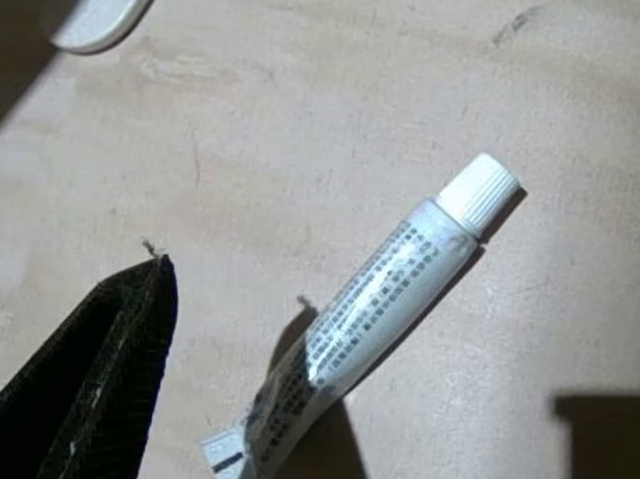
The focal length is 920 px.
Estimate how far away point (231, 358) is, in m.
0.172
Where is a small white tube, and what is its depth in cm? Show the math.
Position in the image: (356, 327)
Edges: (217, 478), (505, 169)
Size in the image = sqrt((505 - 217)^2 + (478 - 169)^2) = 422 px
Actual size ≈ 7.5 cm
Distance from the camera = focal length * actual size / size in the image = 920 * 7.5 / 422 = 16.4 cm
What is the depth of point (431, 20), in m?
0.172
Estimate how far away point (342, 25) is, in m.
0.176
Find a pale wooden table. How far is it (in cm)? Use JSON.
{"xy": [483, 21], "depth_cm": 16.9}
